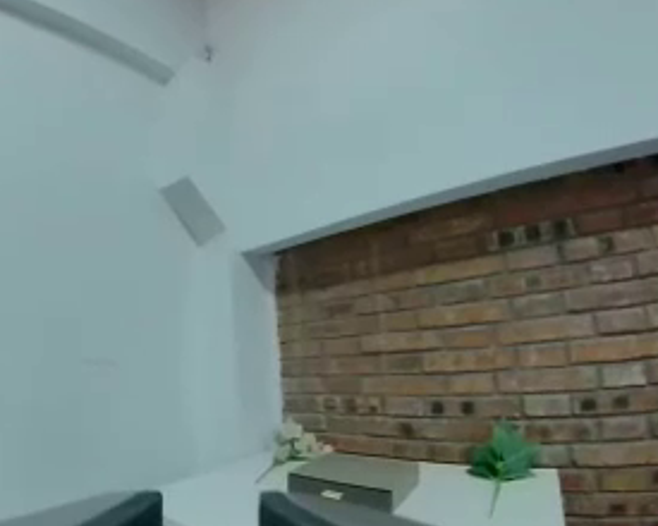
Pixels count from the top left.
What's the camera depth reading for the point at (515, 199)? Report lengths in cm.
Answer: 97.5
Tell me how far into the scene the point at (77, 104) sits, measured from the camera. Report lengths in cm.
Answer: 92.2
Length of the straight line joining the point at (161, 393) and the point at (515, 199)? Report lengths in cm.
Answer: 113.3
From the viewpoint of this shot, is the point at (111, 261) under 150 centimeters away?
Answer: Yes.
What's the 3D distance the point at (111, 261) to the point at (132, 125)? Report lengths in cm.
Answer: 52.3
Distance of the point at (132, 125) from the lens? Report lengths in cm.
Answer: 110.0
The point at (199, 17) from the point at (77, 104), distance? Report lengths in cm.
Answer: 88.2
distance camera the point at (462, 41)
Report lengths in cm.
Answer: 93.4
